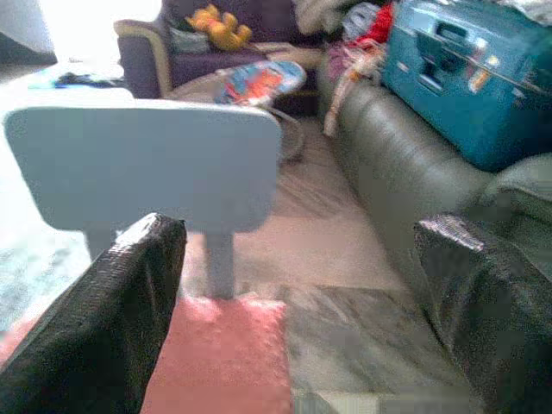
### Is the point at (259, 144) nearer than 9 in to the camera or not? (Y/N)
N

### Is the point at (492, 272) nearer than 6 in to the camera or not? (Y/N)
Y

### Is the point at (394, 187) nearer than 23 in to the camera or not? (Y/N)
N

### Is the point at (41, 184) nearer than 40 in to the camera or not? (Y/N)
Y

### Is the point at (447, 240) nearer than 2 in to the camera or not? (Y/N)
N

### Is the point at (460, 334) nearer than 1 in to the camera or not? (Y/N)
N

